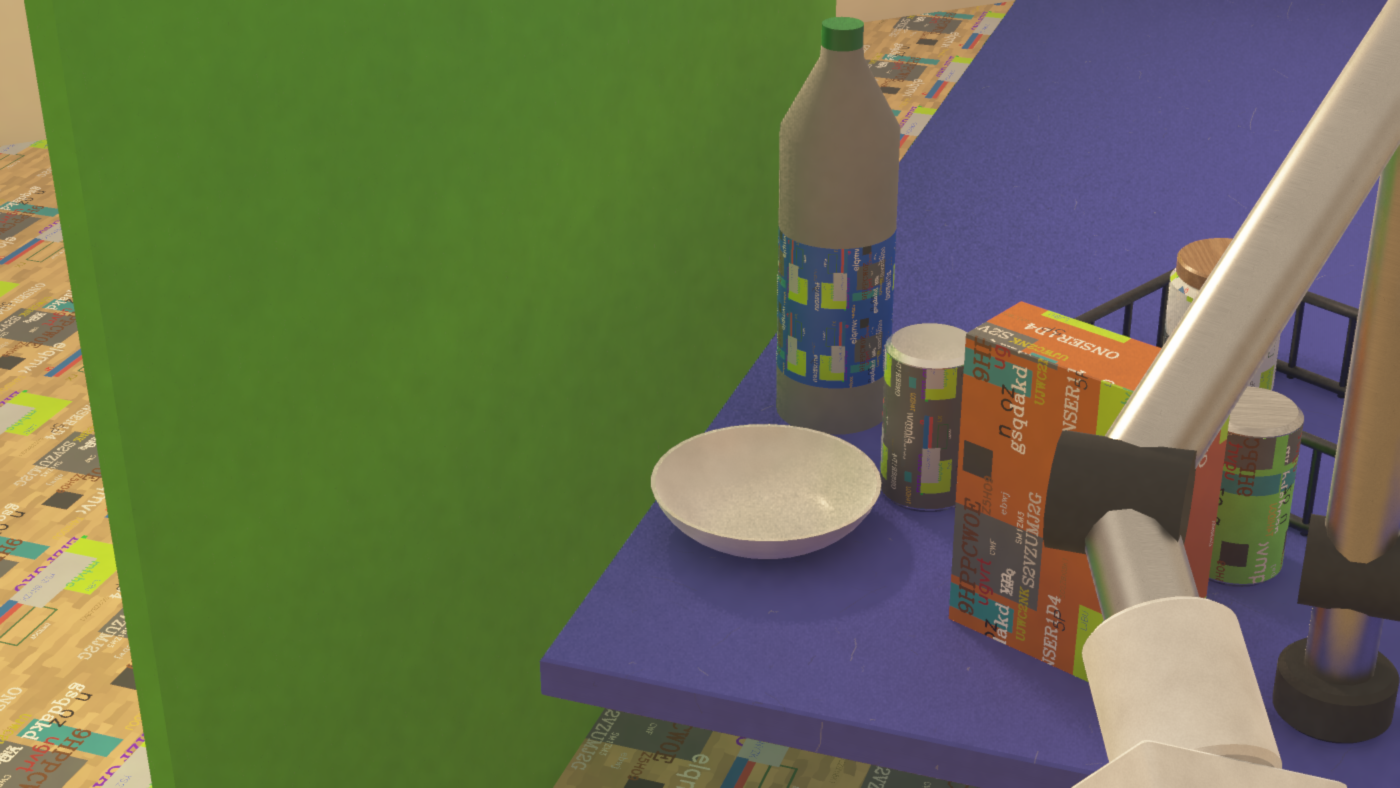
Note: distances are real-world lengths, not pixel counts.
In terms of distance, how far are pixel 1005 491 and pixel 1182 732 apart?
1.542ft

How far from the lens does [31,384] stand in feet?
10.139

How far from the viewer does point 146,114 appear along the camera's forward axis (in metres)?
1.331

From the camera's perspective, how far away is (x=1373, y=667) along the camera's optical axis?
1251 mm

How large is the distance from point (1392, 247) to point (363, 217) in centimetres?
82.3

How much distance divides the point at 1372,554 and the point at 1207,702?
0.408m

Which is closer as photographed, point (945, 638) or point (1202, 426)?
point (1202, 426)

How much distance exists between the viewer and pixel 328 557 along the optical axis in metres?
1.667

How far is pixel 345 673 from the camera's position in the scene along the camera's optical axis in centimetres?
172.9

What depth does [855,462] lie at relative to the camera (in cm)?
149.1

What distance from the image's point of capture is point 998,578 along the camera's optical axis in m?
1.329

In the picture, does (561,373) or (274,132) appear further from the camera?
(561,373)

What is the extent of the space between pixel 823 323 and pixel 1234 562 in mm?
350

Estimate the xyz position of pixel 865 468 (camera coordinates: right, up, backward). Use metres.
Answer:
(0.117, -0.053, -1.479)

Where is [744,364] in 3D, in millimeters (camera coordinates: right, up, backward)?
(58, 38, -2706)

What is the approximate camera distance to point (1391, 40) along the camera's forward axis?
101.3cm

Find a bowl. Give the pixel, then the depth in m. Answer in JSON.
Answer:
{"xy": [765, 489], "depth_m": 1.512}
